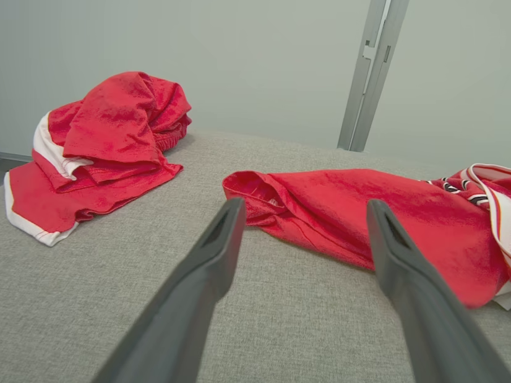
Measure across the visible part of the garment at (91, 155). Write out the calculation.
True span ~ 21.6 cm
Edges: (5, 203), (187, 102)
Apparent span = sqrt((187 - 5)**2 + (203 - 102)**2) = 208 px
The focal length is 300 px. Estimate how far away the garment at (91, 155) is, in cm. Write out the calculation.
Depth = focal length * true span / apparent span = 300 * 21.6 / 208 = 31.2 cm
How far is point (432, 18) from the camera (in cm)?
63.3
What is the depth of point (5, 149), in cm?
85.4
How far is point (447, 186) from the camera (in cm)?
27.9
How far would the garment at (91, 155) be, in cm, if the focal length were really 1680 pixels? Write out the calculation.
Depth = focal length * true span / apparent span = 1680 * 21.6 / 208 = 174.5 cm
